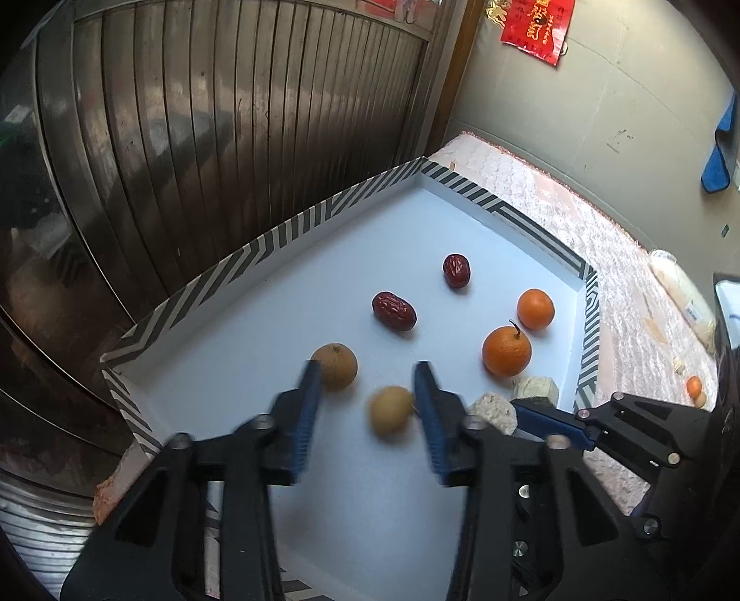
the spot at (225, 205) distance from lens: 9.2 inches
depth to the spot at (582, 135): 19.7 inches
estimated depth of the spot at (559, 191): 17.4 inches
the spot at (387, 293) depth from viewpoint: 6.8 inches
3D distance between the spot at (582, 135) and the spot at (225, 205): 33.3 inches
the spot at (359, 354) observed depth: 6.4 inches
